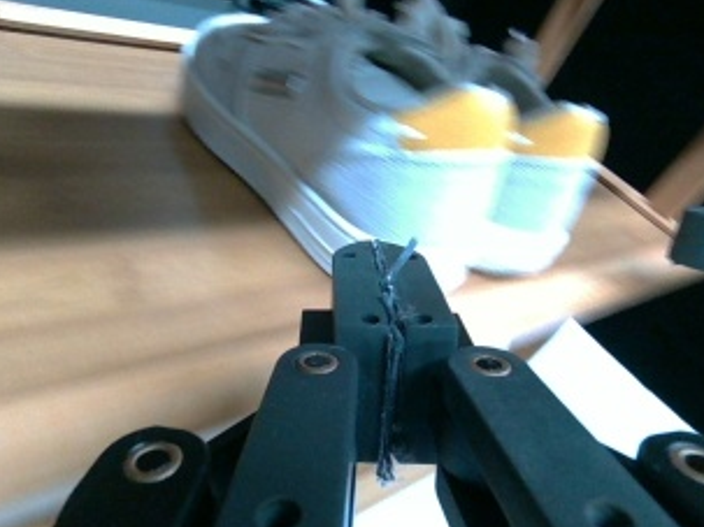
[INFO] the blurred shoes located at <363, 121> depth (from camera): 5.9 inches.
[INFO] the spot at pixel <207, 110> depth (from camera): 7.8 inches.
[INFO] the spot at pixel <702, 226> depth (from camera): 8.3 inches.
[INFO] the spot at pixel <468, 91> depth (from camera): 5.6 inches.
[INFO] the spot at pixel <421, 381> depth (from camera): 3.1 inches.
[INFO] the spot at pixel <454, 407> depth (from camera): 2.7 inches.
